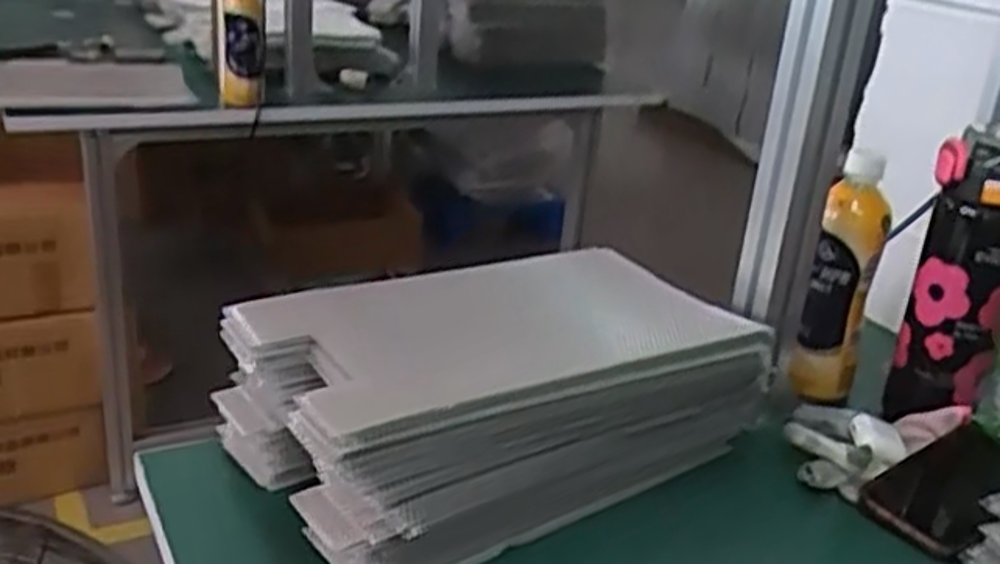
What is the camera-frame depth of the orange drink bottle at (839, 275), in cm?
86.3
